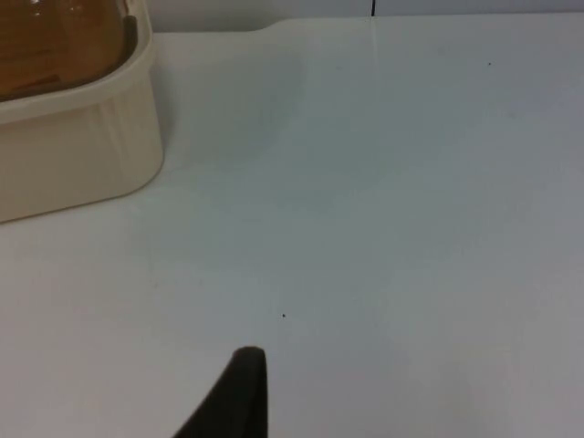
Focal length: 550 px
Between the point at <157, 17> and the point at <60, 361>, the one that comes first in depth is the point at <60, 361>.
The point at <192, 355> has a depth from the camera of 40 centimeters.
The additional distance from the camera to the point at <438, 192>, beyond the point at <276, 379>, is 12 centimeters.
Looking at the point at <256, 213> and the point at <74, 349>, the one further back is the point at <256, 213>.
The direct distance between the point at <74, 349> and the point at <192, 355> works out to 9 centimeters.
